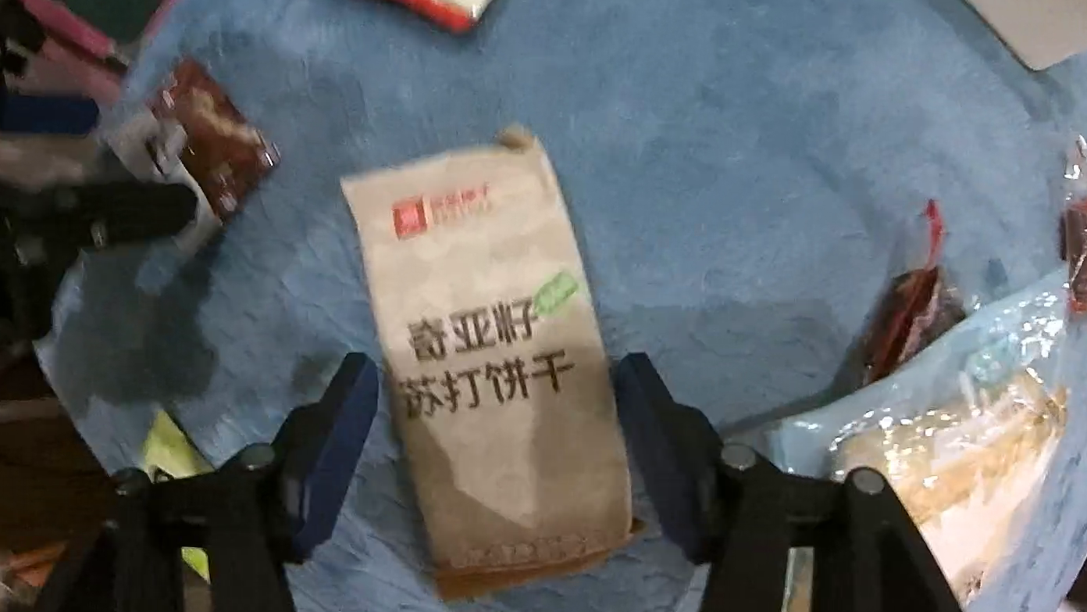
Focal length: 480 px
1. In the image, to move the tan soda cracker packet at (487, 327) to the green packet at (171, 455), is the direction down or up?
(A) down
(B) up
A
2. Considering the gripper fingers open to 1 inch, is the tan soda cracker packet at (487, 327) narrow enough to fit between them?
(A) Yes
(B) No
B
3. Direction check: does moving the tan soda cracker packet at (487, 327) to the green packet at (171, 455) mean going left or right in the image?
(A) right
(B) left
B
